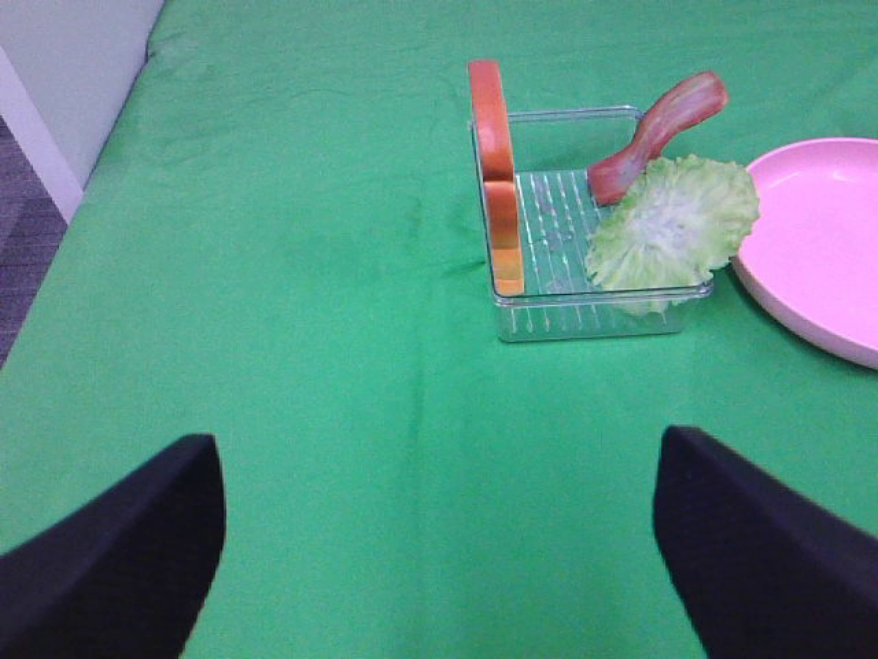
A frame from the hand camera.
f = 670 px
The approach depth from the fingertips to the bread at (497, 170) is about 27.4 centimeters.
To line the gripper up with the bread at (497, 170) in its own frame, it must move 0.6 centimeters up.
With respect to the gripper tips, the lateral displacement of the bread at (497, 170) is 3.8 centimeters to the right.
